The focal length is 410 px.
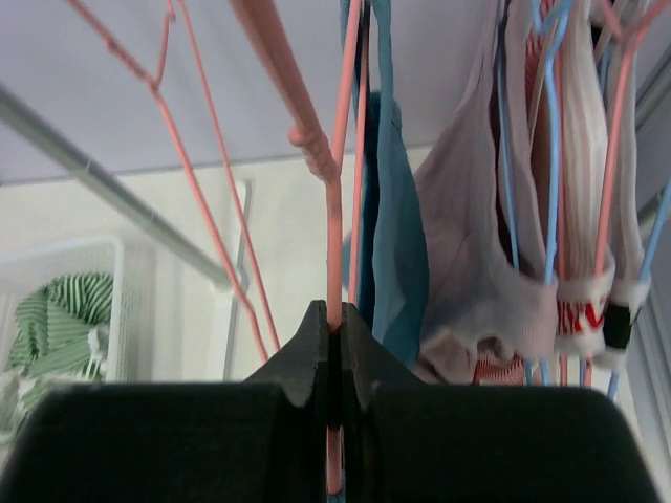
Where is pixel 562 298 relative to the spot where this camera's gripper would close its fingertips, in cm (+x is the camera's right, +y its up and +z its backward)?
(14.4, -0.7, -11.0)

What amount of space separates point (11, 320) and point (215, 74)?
1.711 feet

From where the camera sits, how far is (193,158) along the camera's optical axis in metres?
0.747

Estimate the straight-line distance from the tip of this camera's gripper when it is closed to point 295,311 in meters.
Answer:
0.492

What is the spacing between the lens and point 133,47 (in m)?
0.513

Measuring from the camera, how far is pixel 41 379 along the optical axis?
569 mm

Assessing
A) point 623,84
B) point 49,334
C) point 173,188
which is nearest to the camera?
point 623,84

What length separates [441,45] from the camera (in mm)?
505

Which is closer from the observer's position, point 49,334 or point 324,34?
point 324,34

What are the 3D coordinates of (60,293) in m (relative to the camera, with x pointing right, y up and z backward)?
(-0.432, -0.059, -0.628)

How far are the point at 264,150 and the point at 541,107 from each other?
50.6cm

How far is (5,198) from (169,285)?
447 millimetres

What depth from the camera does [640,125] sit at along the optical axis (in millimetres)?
594

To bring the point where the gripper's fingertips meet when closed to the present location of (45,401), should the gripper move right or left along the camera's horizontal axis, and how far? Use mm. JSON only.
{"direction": "left", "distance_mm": 23}

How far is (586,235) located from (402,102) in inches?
16.22

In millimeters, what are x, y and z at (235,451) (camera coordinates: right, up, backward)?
(-8, -15, -30)

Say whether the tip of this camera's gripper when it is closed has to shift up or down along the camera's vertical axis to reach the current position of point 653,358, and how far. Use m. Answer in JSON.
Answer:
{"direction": "down", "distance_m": 0.116}

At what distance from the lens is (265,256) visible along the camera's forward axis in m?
0.676

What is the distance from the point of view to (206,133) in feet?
2.217

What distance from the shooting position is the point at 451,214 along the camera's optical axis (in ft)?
1.830

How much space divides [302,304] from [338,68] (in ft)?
1.118

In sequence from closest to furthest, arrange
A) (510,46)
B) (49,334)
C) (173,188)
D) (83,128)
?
(510,46) < (49,334) < (83,128) < (173,188)

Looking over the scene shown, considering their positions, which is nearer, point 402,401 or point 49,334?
point 402,401

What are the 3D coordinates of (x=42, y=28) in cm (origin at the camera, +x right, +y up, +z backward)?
(-35.7, 27.3, -48.8)

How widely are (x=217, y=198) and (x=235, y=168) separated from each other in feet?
0.220

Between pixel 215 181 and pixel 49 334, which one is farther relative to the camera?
pixel 215 181

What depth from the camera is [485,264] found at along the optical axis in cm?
33.0
